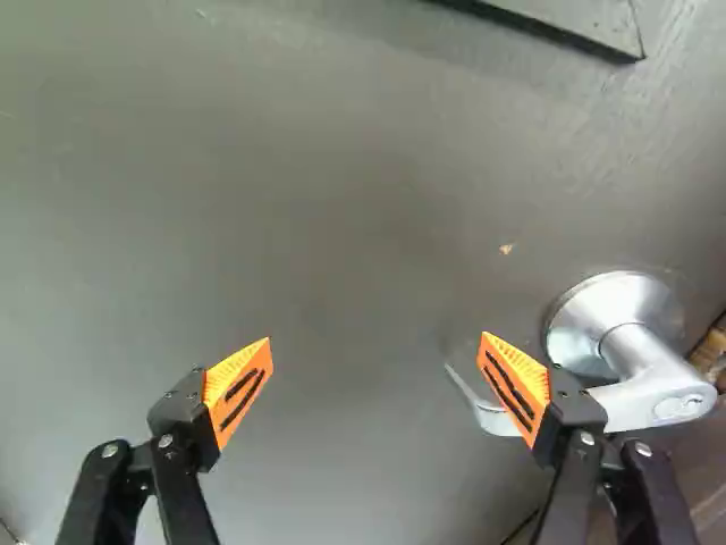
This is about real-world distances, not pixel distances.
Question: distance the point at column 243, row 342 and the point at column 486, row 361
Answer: 6.8 inches

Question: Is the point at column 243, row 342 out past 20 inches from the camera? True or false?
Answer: false

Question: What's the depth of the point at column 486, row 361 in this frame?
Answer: 6.7 inches

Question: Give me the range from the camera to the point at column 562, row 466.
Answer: 3.8 inches

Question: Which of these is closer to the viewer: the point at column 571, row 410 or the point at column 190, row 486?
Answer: the point at column 190, row 486

